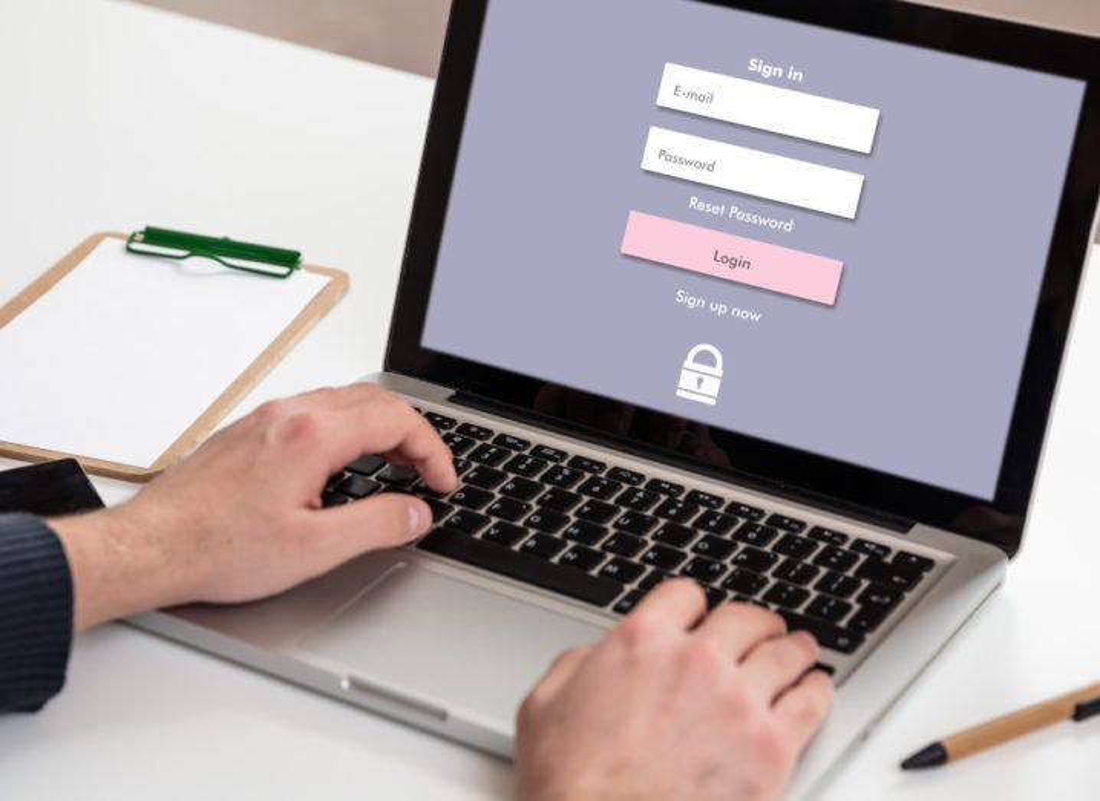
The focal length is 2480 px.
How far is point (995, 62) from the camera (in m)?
1.082
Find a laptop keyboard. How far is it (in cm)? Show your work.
Pixel: (639, 536)
Opposite edges: (336, 477), (910, 591)
Size in the image = sqrt((910 - 336)**2 + (591 - 477)**2) = 585 px
True size ~ 25.5 cm
Distance from the camera = focal length * true size / size in the image = 2480 * 25.5 / 585 = 108.1 cm
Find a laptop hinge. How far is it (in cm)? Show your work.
Pixel: (687, 464)
Opposite edges: (452, 395), (912, 524)
Size in the image = sqrt((912 - 452)**2 + (524 - 395)**2) = 478 px
True size ~ 21.7 cm
Distance from the camera = focal length * true size / size in the image = 2480 * 21.7 / 478 = 112.6 cm
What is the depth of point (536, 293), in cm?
117.1
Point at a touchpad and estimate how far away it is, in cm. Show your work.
Pixel: (448, 639)
Opposite edges: (307, 636), (598, 639)
Size in the image = sqrt((598 - 307)**2 + (639 - 636)**2) = 291 px
True size ~ 11.9 cm
Distance from the camera = focal length * true size / size in the image = 2480 * 11.9 / 291 = 101.4 cm
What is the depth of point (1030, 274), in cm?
107.4
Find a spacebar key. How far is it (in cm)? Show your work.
Pixel: (521, 567)
Opposite edges: (422, 539), (618, 596)
Size in the image = sqrt((618 - 422)**2 + (596 - 539)**2) = 204 px
True size ~ 8.7 cm
Distance from the camera = focal length * true size / size in the image = 2480 * 8.7 / 204 = 105.8 cm
